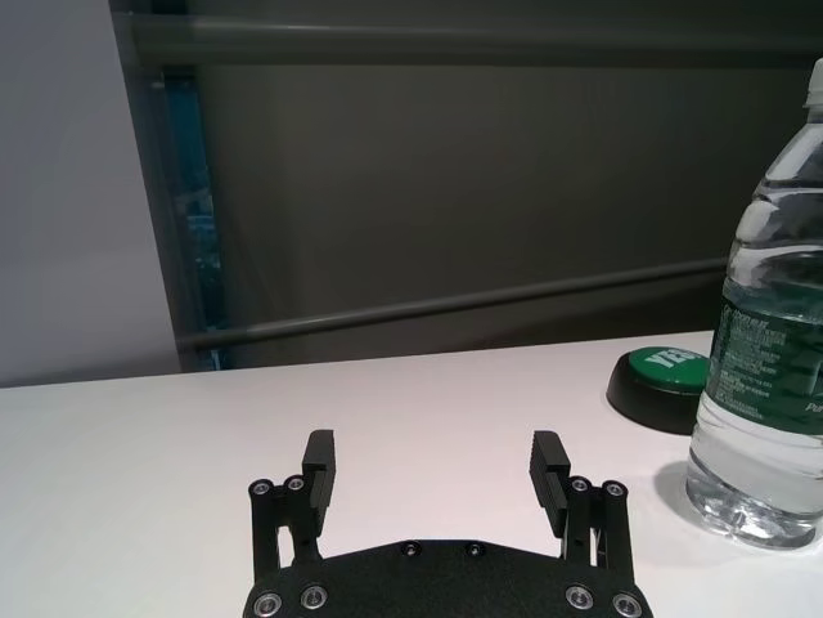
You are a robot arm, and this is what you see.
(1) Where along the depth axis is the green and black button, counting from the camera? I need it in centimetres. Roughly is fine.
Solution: 36 cm
